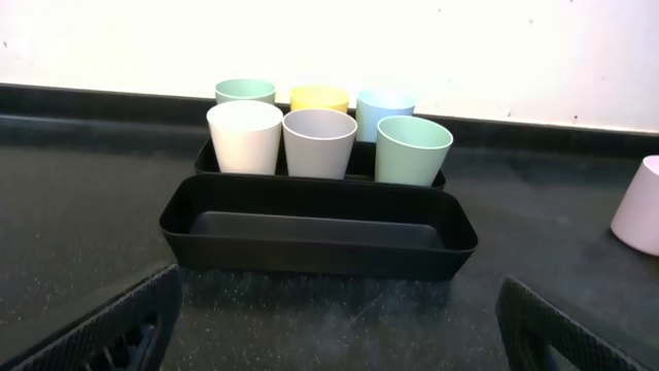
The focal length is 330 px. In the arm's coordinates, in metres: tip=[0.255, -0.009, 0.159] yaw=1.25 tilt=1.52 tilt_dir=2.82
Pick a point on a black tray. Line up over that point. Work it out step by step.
Black tray: pixel (262, 223)
Spot straight below the gripper: below the image
Offset right in the image ≈ -0.066 m
Offset up in the image ≈ 0.214 m
Image right, in the arm's axes = (cos(yaw), sin(yaw)) = (cos(1.25), sin(1.25)) = (0.315, 0.949)
Image up, in the arm's axes = (-sin(yaw), cos(yaw)) = (-0.949, 0.315)
Move = offset right × image right + offset up × image up = -0.066 × (0.315, 0.949) + 0.214 × (-0.949, 0.315) = (-0.224, 0.005) m
Goal = tip + move = (0.255, -0.009) + (-0.224, 0.005) = (0.031, -0.004) m
Length of the move = √((-0.224)² + 0.005²) = 0.224 m
Lined up before the move (within 0.02 m)? 0.224 ≥ 0.02, so no
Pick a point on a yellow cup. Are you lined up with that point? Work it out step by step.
Yellow cup: pixel (310, 96)
Spot straight below the gripper: below the image
Offset right in the image ≈ -0.037 m
Offset up in the image ≈ 0.375 m
Image right, in the arm's axes = (cos(yaw), sin(yaw)) = (cos(1.25), sin(1.25)) = (0.315, 0.949)
Image up, in the arm's axes = (-sin(yaw), cos(yaw)) = (-0.949, 0.315)
Move = offset right × image right + offset up × image up = -0.037 × (0.315, 0.949) + 0.375 × (-0.949, 0.315) = (-0.368, 0.083) m
Goal = tip + move = (0.255, -0.009) + (-0.368, 0.083) = (-0.113, 0.074) m
Length of the move = √((-0.368)² + 0.083²) = 0.377 m
Lined up (within 0.02 m)? 0.377 ≥ 0.02, so no
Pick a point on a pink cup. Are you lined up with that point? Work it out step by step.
Pink cup: pixel (634, 225)
Spot straight below the gripper: below the image
Offset right in the image ≈ 0.337 m
Offset up in the image ≈ 0.249 m
Image right, in the arm's axes = (cos(yaw), sin(yaw)) = (cos(1.25), sin(1.25)) = (0.315, 0.949)
Image up, in the arm's axes = (-sin(yaw), cos(yaw)) = (-0.949, 0.315)
Move = offset right × image right + offset up × image up = 0.337 × (0.315, 0.949) + 0.249 × (-0.949, 0.315) = (-0.130, 0.398) m
Goal = tip + move = (0.255, -0.009) + (-0.130, 0.398) = (0.125, 0.389) m
Length of the move = √((-0.130)² + 0.398²) = 0.419 m
Lined up (within 0.02 m)? 0.419 ≥ 0.02, so no
